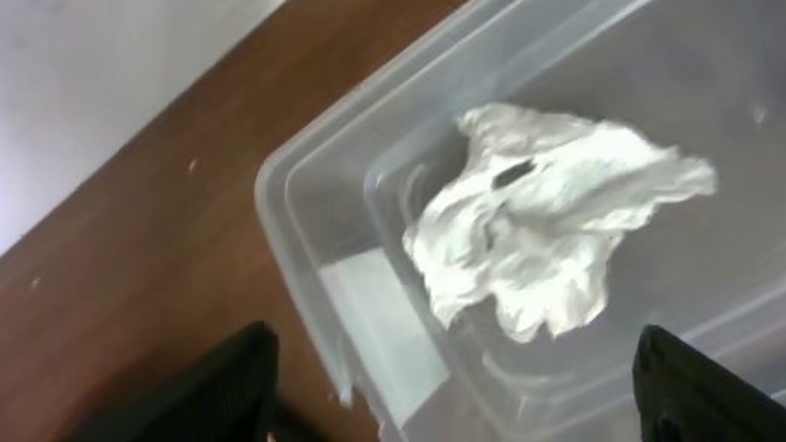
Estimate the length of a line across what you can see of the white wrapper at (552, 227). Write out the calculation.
Actual size ≈ 11.7 cm
Edge pixels: (504, 330), (602, 122)
Size in the image = √((602 - 504)² + (330 - 122)²) = 230 px
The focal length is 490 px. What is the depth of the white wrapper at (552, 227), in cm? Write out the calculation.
Distance from the camera = focal length × actual size / size in the image = 490 × 11.7 / 230 = 24.9 cm
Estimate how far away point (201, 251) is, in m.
0.365
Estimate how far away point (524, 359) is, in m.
0.284
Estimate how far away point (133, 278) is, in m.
0.385
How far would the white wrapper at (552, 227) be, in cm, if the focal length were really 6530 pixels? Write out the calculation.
Distance from the camera = focal length × actual size / size in the image = 6530 × 11.7 / 230 = 332.2 cm
